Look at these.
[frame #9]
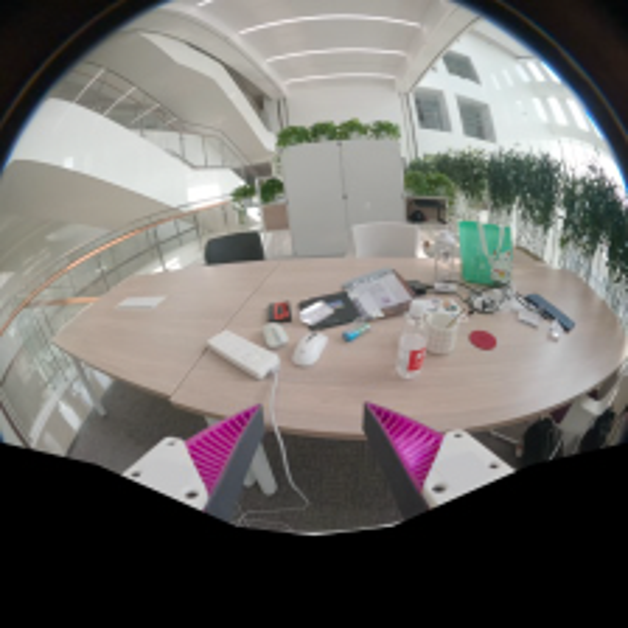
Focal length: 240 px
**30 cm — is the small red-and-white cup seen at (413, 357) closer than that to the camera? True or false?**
false

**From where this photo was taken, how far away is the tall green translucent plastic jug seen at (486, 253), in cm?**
77.0 cm

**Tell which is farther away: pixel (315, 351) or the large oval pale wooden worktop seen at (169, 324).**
the large oval pale wooden worktop seen at (169, 324)

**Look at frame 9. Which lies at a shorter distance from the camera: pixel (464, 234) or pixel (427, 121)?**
pixel (464, 234)

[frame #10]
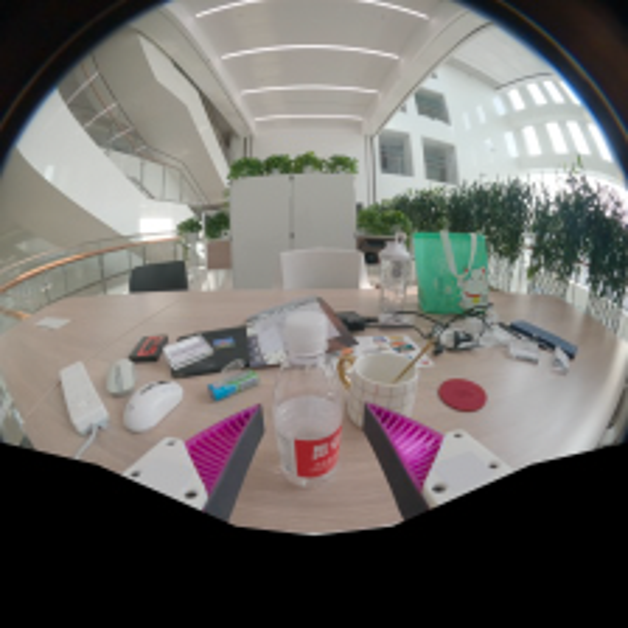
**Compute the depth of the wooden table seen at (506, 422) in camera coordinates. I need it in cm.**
24.7 cm

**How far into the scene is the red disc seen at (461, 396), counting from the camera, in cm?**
32.5 cm

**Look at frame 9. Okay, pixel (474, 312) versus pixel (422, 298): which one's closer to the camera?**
pixel (474, 312)

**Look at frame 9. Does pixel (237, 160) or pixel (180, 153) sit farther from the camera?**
pixel (237, 160)

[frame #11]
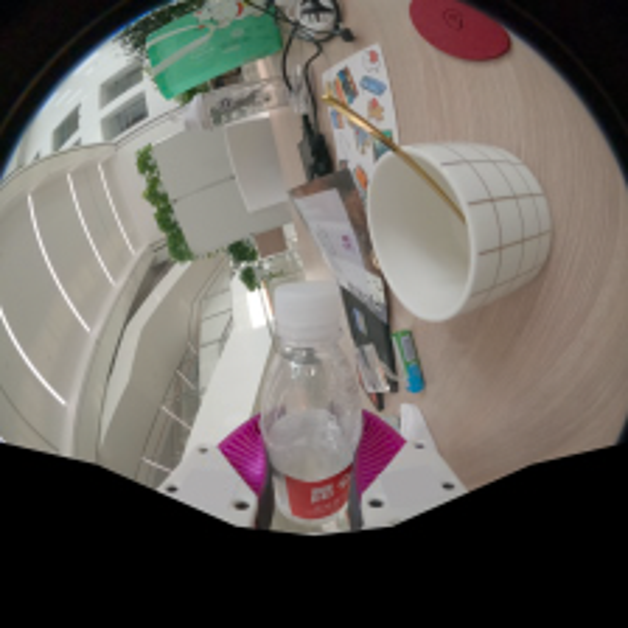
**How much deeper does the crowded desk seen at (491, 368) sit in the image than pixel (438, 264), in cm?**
3.5 cm

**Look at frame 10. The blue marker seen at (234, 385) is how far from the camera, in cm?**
34.6 cm

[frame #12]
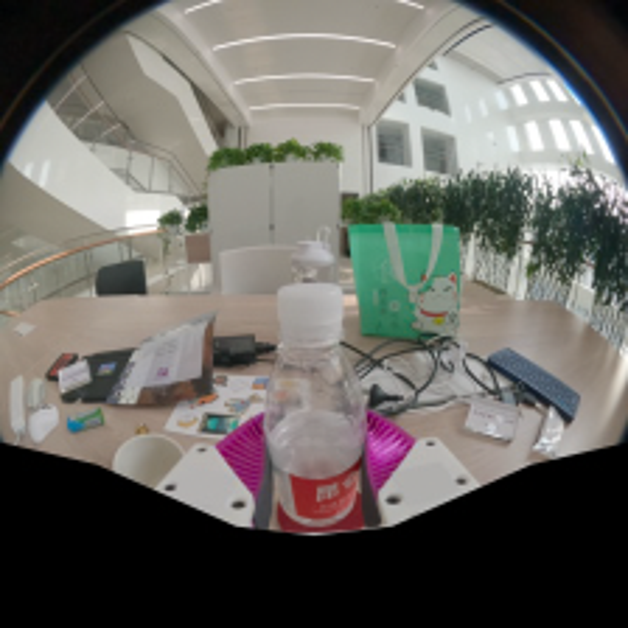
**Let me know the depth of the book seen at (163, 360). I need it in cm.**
38.4 cm

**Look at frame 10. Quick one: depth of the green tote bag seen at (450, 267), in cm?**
62.8 cm

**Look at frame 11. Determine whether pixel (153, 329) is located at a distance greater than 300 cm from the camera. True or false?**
true

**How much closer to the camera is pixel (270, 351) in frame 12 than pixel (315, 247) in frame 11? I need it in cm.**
15.2 cm

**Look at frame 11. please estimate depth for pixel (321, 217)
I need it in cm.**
36.3 cm

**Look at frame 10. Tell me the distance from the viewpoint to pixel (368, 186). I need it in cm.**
624.4 cm

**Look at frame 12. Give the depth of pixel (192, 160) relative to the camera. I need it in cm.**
486.8 cm

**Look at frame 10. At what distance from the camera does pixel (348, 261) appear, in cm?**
106.7 cm

